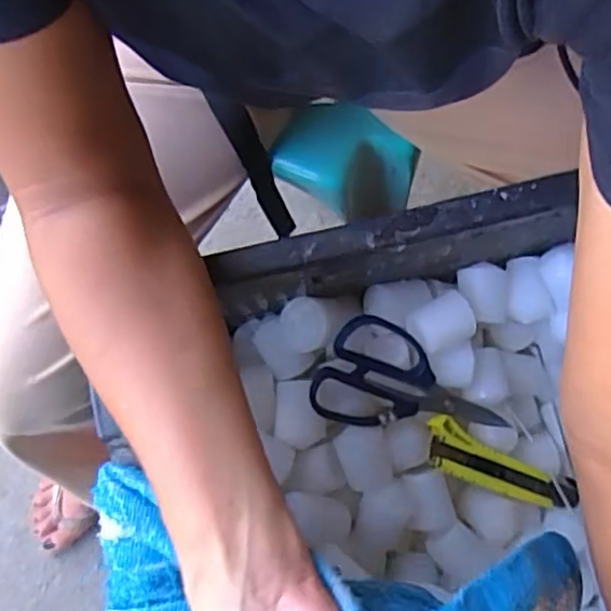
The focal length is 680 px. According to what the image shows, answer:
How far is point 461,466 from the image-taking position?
522 mm

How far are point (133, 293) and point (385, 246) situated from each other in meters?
0.149

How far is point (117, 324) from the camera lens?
12.80 inches

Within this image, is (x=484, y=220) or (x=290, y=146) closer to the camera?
(x=484, y=220)

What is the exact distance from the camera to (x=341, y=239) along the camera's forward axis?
394 mm

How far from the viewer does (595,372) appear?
298mm

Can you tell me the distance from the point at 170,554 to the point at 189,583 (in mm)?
50

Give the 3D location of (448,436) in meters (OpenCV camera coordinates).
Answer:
(0.110, 0.100, 0.520)

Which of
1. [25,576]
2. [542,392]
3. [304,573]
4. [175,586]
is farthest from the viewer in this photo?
[25,576]

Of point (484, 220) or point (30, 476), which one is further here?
point (30, 476)

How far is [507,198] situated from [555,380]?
0.755 feet

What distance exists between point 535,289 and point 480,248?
0.061m

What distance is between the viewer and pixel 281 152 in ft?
1.985

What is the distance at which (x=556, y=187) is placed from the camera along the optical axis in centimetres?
39.0

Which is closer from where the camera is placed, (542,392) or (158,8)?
(158,8)

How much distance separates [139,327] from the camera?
32.6 cm

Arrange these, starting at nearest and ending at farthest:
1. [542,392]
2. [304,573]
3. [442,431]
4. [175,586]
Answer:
[304,573]
[175,586]
[442,431]
[542,392]

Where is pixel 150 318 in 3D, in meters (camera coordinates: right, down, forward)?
(-0.074, 0.006, 0.328)

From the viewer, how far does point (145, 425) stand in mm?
324

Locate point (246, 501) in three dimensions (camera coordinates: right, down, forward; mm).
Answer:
(-27, 91, 320)

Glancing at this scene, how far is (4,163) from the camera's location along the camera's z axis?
0.319 m

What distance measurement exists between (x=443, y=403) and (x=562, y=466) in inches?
5.50

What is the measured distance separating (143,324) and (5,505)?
772mm
